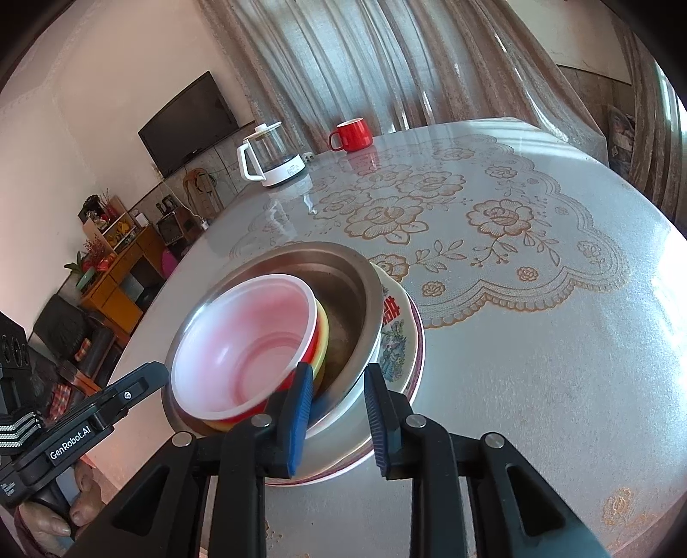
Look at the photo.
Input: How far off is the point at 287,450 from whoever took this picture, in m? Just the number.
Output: 0.068
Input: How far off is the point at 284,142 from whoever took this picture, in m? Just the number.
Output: 0.605
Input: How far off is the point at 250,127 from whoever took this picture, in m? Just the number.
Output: 1.648
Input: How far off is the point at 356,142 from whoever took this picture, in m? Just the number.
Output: 0.628
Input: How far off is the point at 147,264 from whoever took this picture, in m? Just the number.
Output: 2.379
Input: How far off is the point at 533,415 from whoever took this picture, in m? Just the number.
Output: 0.121
